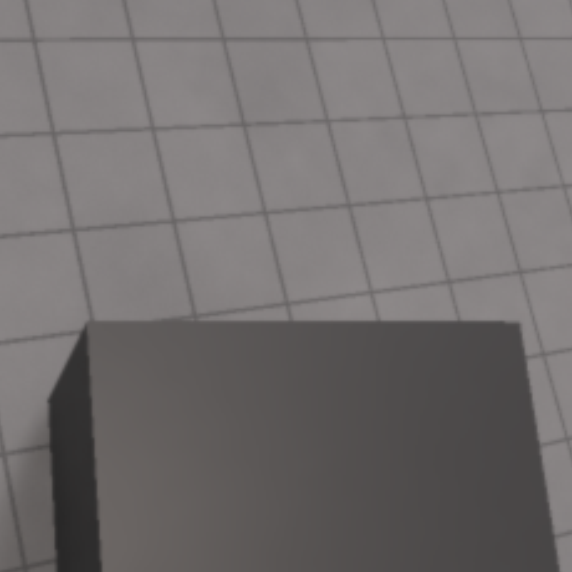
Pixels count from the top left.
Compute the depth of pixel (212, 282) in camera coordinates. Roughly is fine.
22cm
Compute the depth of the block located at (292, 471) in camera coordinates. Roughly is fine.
14cm
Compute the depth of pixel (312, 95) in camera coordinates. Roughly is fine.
25cm
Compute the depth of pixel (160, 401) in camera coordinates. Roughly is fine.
14cm
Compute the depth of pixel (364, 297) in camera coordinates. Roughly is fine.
24cm
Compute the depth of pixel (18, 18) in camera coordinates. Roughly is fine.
22cm
